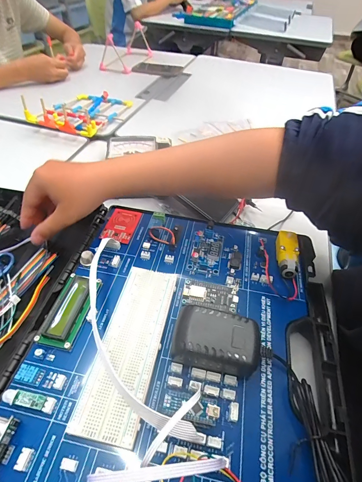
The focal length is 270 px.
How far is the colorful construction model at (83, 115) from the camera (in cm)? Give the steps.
Edges: (23, 111), (132, 105)
Actual span ≈ 26.4 cm
Span in pixels = √((132 − 23)² + (111 − 105)²) = 109 px
Depth = focal length × actual span / span in pixels = 270 × 26.4 / 109 = 65.4 cm
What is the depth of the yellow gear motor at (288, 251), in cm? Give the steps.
Edges: (286, 231), (288, 278)
Actual span ≈ 5.9 cm
Span in pixels = √((288 − 286)² + (278 − 231)²) = 47 px
Depth = focal length × actual span / span in pixels = 270 × 5.9 / 47 = 33.9 cm
